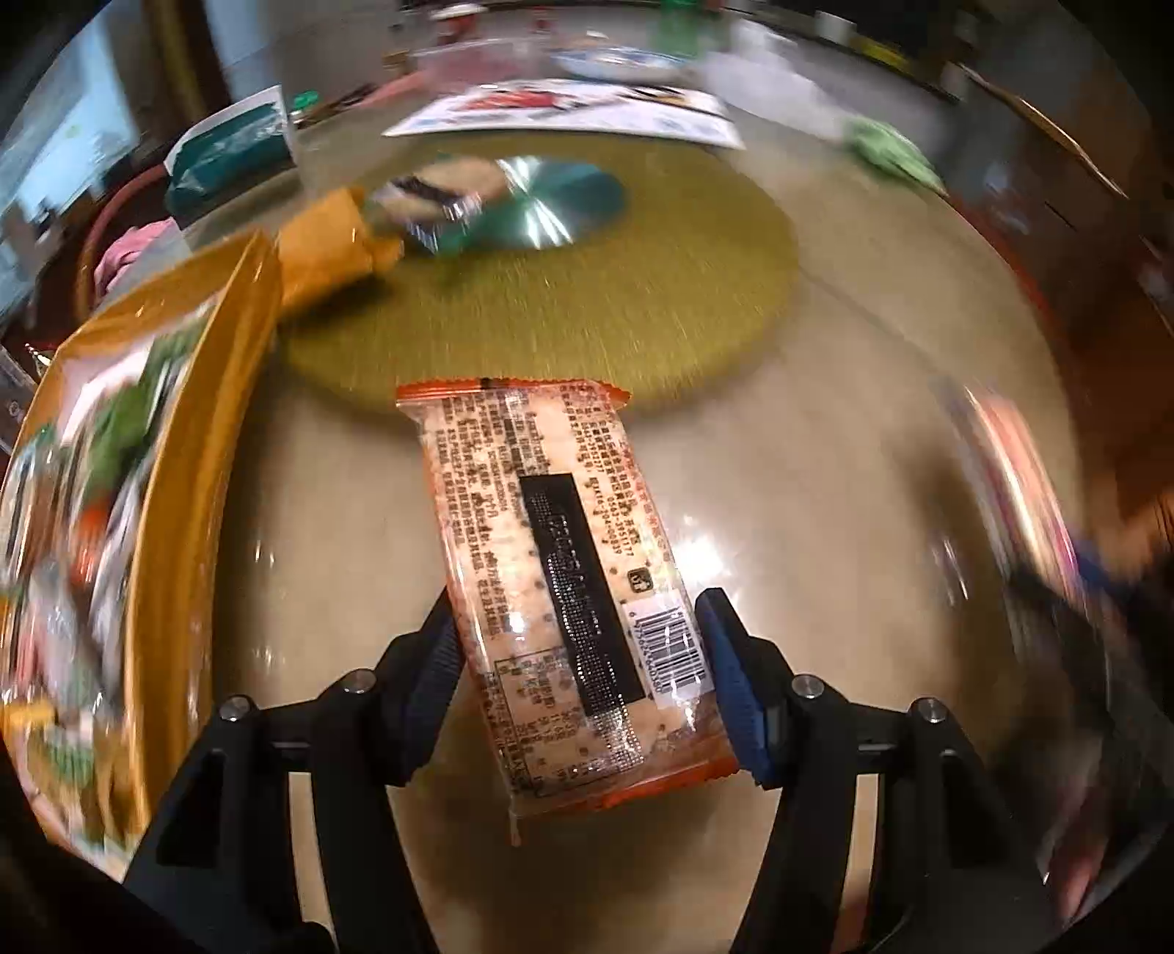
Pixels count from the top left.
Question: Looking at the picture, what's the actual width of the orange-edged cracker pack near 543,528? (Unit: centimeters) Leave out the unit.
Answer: 5.3

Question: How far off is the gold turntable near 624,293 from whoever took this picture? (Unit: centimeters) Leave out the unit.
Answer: 19.0

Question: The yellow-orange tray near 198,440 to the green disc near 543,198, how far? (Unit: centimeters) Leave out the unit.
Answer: 21.5

